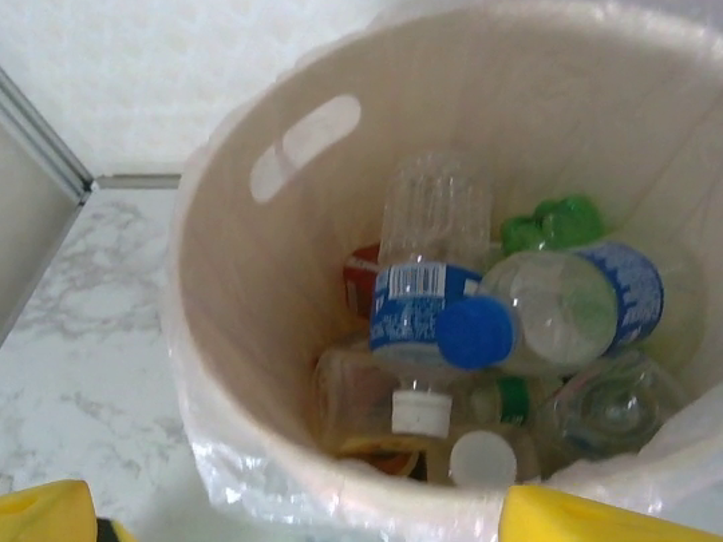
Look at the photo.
**Splitting the image down the middle, would the left piece hold more or less of the labelled bottle at 552,311 than the right piece? Return JSON.**
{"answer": "less"}

**Which image direction, right or left, takes a centred tool toward the green bottle at 569,222? Return JSON.**
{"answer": "right"}

**Viewing this photo on a small screen that starts at the top and scrolls down, which of the green bottle at 569,222 or the labelled bottle at 552,311 comes into view last? Return JSON.**
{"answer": "the labelled bottle"}

